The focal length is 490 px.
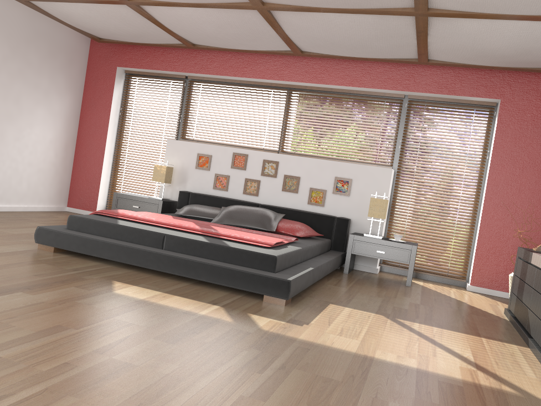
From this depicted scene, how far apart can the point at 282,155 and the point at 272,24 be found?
163cm

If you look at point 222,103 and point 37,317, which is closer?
point 37,317

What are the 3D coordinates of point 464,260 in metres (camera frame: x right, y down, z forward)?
(2.19, 0.65, 5.53)

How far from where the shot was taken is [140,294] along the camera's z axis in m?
3.11

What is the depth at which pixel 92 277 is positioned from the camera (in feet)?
11.0

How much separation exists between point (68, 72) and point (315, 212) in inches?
152

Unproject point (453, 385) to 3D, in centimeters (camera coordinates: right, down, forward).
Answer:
(87, 87, 233)

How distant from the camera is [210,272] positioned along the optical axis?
3.52 meters

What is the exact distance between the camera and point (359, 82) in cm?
576

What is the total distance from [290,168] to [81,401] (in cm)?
448

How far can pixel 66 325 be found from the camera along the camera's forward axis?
7.65 feet

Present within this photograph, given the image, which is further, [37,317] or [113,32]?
[113,32]

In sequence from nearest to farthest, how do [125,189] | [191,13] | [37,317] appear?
[37,317], [191,13], [125,189]

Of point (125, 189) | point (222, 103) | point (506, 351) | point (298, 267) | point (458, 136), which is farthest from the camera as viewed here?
point (125, 189)

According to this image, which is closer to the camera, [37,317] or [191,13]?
[37,317]

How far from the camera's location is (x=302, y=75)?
597 cm

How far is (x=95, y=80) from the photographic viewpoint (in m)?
6.89

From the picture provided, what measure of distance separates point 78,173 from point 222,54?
2662 millimetres

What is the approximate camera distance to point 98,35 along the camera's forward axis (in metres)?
6.28

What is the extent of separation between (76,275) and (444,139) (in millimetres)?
4261

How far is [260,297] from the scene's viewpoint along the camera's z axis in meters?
3.52

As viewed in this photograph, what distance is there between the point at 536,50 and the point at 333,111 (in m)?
2.34

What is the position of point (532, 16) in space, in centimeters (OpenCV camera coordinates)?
(197, -140, 368)
